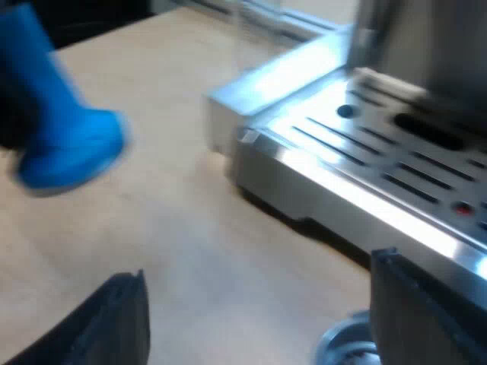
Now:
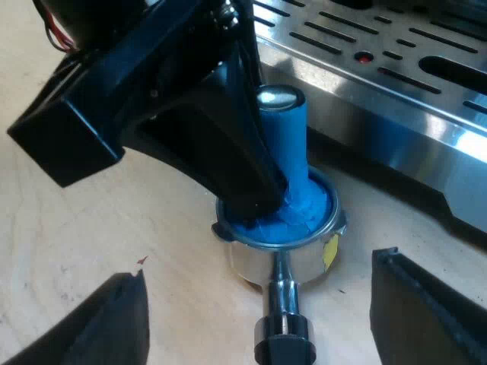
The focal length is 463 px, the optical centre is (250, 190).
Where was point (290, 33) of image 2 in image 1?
[381, 174]
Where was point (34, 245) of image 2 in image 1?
out of view
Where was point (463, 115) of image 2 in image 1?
out of view
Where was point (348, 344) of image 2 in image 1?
out of view
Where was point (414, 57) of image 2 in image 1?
out of view
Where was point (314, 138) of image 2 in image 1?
hidden
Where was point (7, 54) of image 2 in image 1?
hidden
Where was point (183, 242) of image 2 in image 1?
out of view
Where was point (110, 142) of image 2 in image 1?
moved
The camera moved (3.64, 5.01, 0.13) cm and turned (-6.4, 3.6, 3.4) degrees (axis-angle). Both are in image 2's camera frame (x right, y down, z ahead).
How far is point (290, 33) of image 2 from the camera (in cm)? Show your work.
Match in image 1: (381, 174)
Lens distortion: small
Corrected for the turn = (381, 174) rotated by (6.4, -3.6, -3.4) degrees = (349, 116)
Shift in y = 116 - 33 = 83 px
Pixels from centre = 116 - 190 = -74 px
Depth = (focal length × move down - pixels from centre × move ahead) / shift = (463 × 5.01 - (-74) × 0.13) / 83 = (2319.63 - (-9.62)) / 83 = 2329.25 / 83 = 28.1 cm
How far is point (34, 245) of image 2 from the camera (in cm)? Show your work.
Match in image 1: out of view, so can't triangulate
Depth ≈ 25.8 cm
